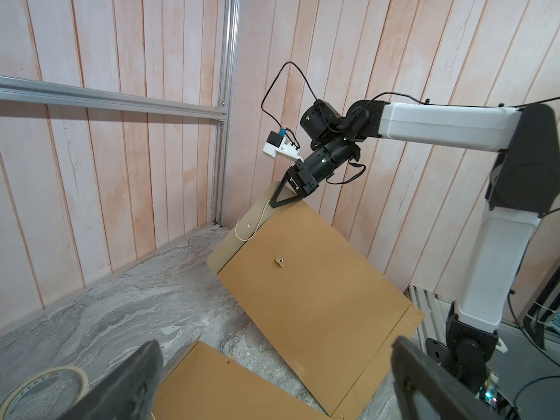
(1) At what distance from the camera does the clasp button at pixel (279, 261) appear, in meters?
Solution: approximately 0.475 m
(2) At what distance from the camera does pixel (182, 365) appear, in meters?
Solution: approximately 0.388 m
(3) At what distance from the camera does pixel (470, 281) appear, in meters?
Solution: approximately 0.404 m
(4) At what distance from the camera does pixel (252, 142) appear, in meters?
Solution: approximately 0.821 m
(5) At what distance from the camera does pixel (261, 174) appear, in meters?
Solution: approximately 0.838 m
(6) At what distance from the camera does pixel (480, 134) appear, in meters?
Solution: approximately 0.369 m
